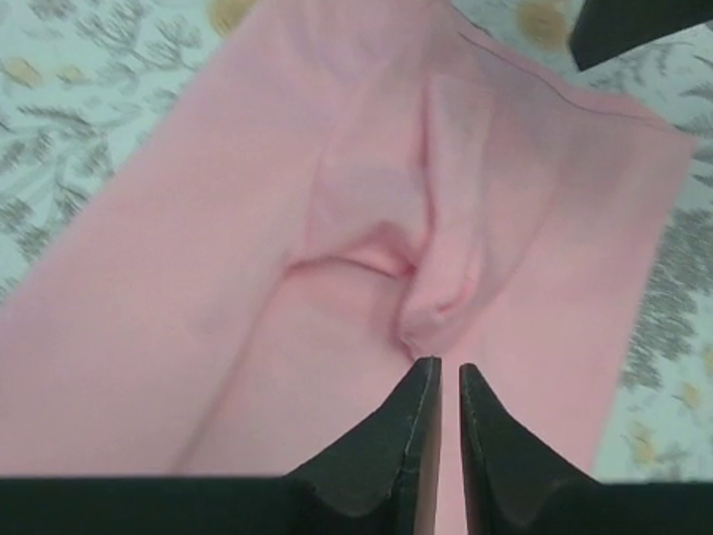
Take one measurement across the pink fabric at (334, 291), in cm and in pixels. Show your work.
Physical size: about 25.5 cm
Opposite edges: (120, 172), (597, 438)
Apparent size = sqrt((597 - 120)^2 + (438 - 172)^2) = 546 px
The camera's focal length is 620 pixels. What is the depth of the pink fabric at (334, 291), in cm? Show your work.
Depth = focal length * physical size / apparent size = 620 * 25.5 / 546 = 29.0 cm
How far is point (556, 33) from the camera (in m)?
0.396
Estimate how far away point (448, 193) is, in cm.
29.8
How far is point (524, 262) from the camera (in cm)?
33.1
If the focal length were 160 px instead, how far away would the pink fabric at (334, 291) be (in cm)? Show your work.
Depth = focal length * physical size / apparent size = 160 * 25.5 / 546 = 7.5 cm
